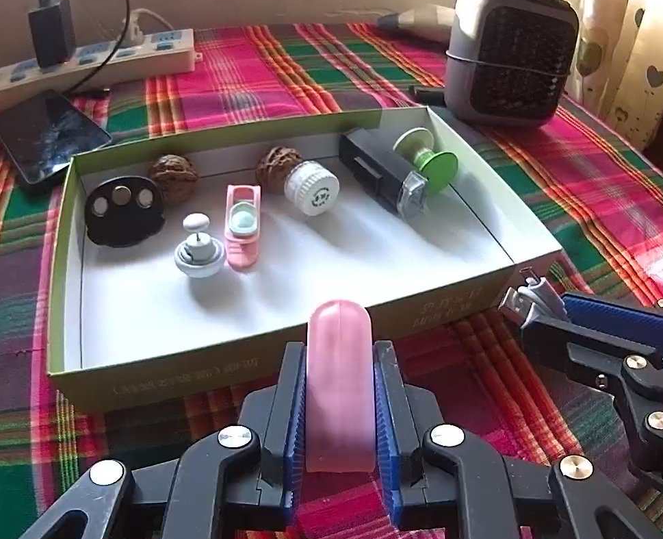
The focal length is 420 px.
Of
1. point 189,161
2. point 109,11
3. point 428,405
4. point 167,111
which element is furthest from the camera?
point 109,11

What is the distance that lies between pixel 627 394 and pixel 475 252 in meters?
0.145

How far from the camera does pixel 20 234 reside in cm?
21.1

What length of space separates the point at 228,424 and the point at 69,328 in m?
0.082

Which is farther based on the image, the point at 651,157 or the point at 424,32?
the point at 651,157

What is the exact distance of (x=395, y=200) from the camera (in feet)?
0.792

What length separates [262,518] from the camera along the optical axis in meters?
0.066

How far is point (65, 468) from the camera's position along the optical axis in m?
0.135

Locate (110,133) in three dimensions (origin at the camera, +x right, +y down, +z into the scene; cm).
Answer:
(-17.3, -10.3, 28.4)

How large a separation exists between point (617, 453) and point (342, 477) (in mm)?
136

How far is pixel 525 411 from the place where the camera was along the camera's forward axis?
17.4 centimetres

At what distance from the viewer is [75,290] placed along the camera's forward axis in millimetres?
181

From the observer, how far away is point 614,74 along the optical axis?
67.7 centimetres

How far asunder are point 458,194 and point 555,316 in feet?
0.460

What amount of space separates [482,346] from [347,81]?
29.3 centimetres

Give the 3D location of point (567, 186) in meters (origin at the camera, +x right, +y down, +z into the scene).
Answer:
(0.194, -0.066, 0.302)

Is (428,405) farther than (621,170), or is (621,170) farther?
(621,170)

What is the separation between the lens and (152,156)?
0.756 ft

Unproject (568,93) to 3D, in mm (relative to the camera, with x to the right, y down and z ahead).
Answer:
(329, -241, 482)

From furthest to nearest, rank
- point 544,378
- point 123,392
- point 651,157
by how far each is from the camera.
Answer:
point 651,157 > point 544,378 > point 123,392

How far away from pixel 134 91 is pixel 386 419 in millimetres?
372

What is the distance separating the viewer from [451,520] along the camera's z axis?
2.59 inches

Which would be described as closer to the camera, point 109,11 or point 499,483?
point 499,483
